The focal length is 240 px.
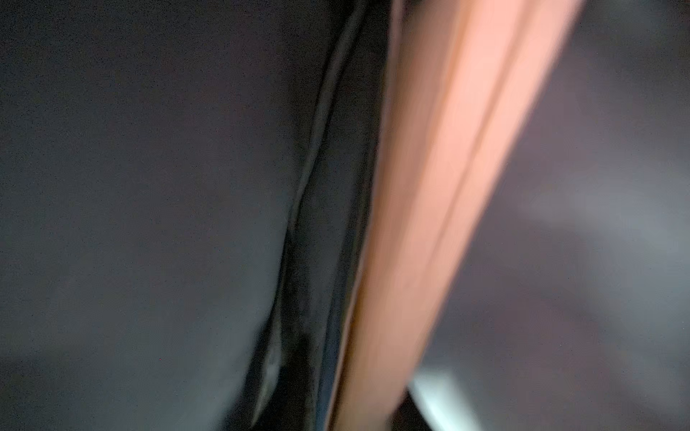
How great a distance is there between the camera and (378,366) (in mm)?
65

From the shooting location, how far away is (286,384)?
0.07 meters

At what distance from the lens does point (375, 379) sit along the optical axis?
6.5cm

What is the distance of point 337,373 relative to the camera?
0.07 metres

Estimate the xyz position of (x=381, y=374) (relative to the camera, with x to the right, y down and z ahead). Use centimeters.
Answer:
(1.1, 4.2, 6.5)

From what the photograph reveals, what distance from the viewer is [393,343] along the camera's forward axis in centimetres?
6.5

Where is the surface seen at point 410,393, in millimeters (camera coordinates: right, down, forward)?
(19, 46, 65)

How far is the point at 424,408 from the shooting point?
0.200 feet

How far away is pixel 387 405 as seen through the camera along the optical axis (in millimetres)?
66

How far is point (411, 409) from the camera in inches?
2.37

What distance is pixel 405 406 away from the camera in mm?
61
